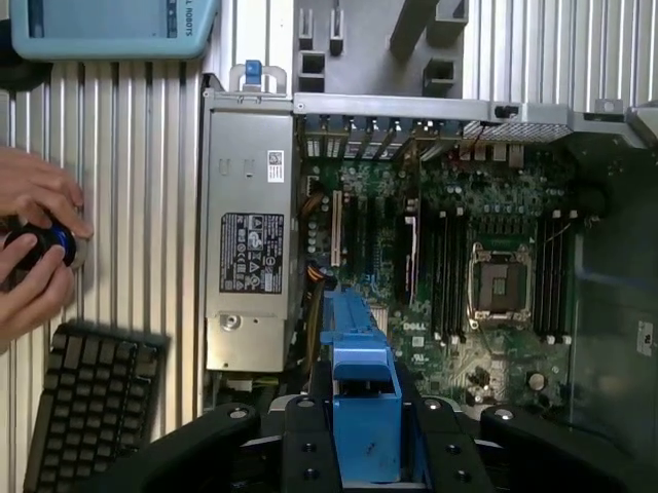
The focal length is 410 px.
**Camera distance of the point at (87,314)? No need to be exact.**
494 millimeters

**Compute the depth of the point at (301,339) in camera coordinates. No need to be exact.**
419 millimeters

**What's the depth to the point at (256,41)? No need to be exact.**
482 millimeters

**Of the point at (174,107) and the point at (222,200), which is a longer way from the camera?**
the point at (174,107)

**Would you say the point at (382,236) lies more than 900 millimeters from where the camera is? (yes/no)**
no

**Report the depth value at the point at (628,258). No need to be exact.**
398 millimeters

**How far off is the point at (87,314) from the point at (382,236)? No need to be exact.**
373 millimeters

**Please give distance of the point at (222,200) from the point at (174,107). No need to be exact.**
233 millimeters

